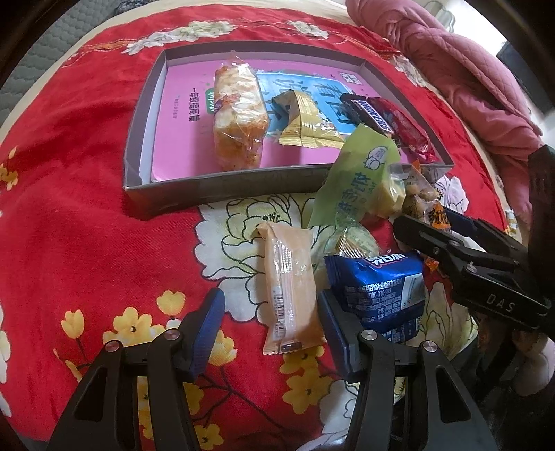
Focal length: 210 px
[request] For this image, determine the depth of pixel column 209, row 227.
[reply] 12.6 centimetres
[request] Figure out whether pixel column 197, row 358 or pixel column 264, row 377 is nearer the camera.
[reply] pixel column 197, row 358
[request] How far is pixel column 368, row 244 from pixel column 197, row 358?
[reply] 11.7 centimetres
